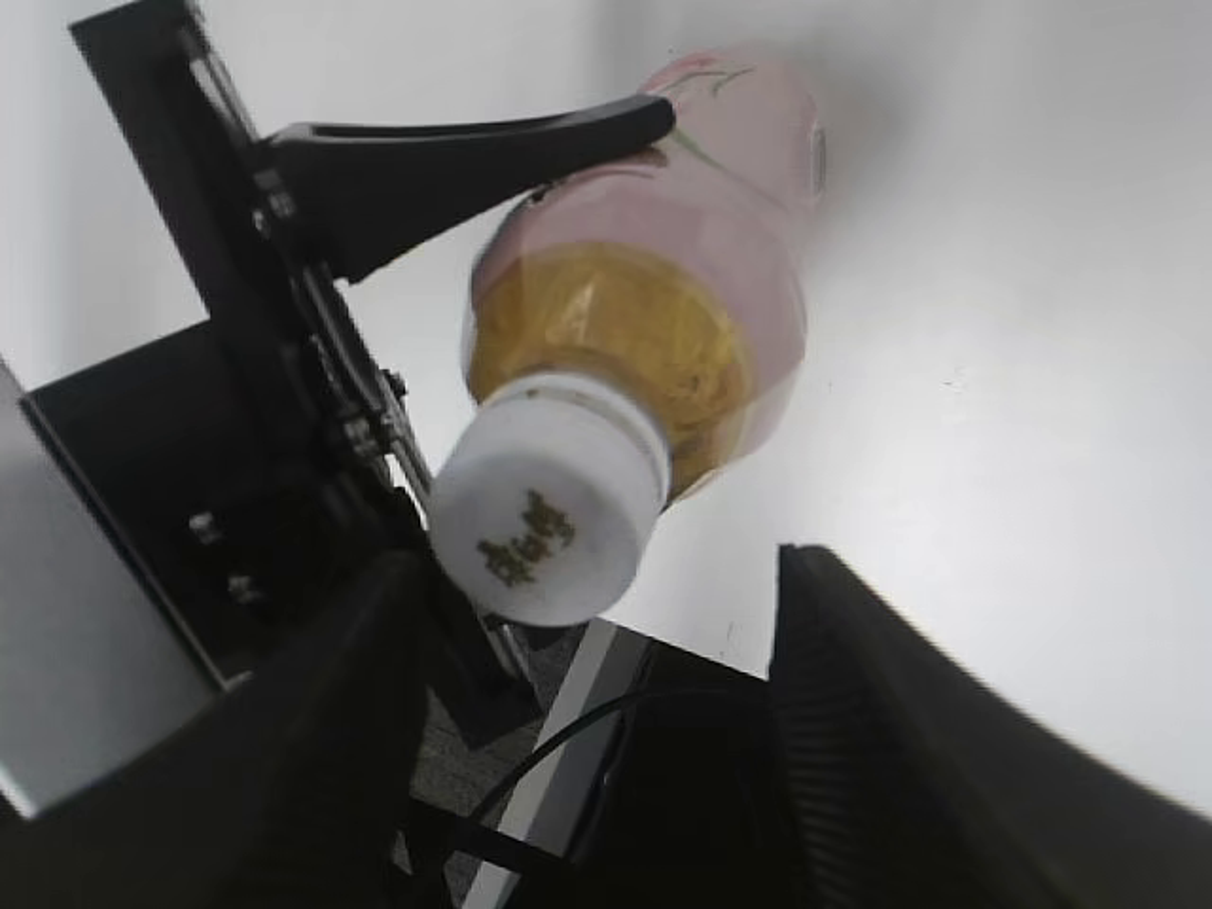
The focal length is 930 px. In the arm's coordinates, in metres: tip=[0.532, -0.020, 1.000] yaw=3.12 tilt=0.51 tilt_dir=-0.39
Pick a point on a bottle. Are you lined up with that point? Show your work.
Bottle: at (656, 285)
Spot straight below the gripper: (601, 614)
Gap right in the image ~ -0.004 m
Gap up in the image ~ 0.040 m
Image right, in the arm's axes = (cos(yaw), sin(yaw)) = (cos(3.12), sin(3.12)) = (-1.000, 0.022)
Image up, in the arm's axes = (-sin(yaw), cos(yaw)) = (-0.022, -1.000)
Move = gap right * image right + gap up * image up = -0.004 * (-1.000, 0.022) + 0.040 * (-0.022, -1.000) = (0.003, -0.040) m
Goal = tip + move = (0.532, -0.020) + (0.003, -0.040) = (0.535, -0.060) m
Length of the move = sqrt(0.003**2 + (-0.040)**2) = 0.040 m
Lined up (within 0.02 m)? 0.040 >= 0.02, so no
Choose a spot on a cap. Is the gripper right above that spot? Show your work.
Cap: at (548, 523)
Spot straight below the gripper: (601, 614)
Gap right in the image ~ -0.003 m
Gap up in the image ~ 0.014 m
Image right, in the arm's axes = (cos(yaw), sin(yaw)) = (cos(3.12), sin(3.12)) = (-1.000, 0.022)
Image up, in the arm's axes = (-sin(yaw), cos(yaw)) = (-0.022, -1.000)
Move = gap right * image right + gap up * image up = -0.003 * (-1.000, 0.022) + 0.014 * (-0.022, -1.000) = (0.003, -0.014) m
Goal = tip + move = (0.532, -0.020) + (0.003, -0.014) = (0.535, -0.034) m
Length of the move = sqrt(0.003**2 + (-0.014)**2) = 0.014 m
Lined up (within 0.02 m)? 0.014 < 0.02, so yes
